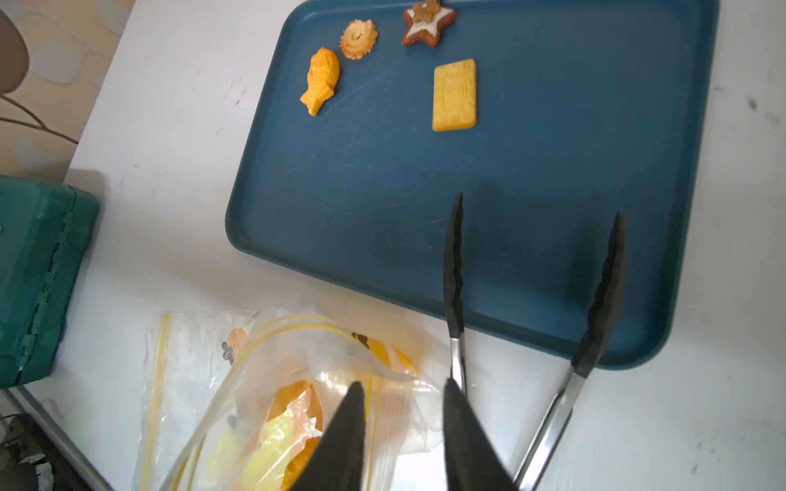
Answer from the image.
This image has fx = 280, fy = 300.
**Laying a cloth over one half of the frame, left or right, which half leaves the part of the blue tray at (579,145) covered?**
right

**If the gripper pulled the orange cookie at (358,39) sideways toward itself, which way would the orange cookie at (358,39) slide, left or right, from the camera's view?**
right

